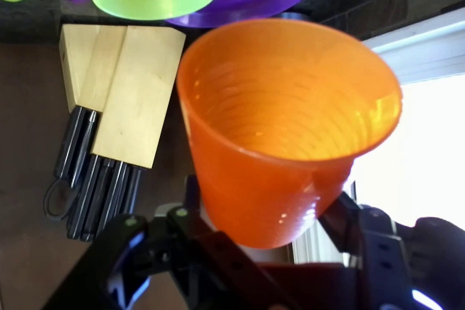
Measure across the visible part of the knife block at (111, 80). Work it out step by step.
Physical size ≈ 19.2 cm
Endpoints: (93, 153), (125, 26)
Apparent size = √((125 - 93)² + (153 - 26)²) = 131 px
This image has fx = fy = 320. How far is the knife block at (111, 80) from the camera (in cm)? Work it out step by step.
Depth = focal length · physical size / apparent size = 320 · 19.2 / 131 = 46.9 cm
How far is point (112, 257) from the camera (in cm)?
9.5
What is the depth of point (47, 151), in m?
0.52
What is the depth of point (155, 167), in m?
0.61
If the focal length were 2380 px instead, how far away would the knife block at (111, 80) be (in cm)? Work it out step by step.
Depth = focal length · physical size / apparent size = 2380 · 19.2 / 131 = 348.8 cm
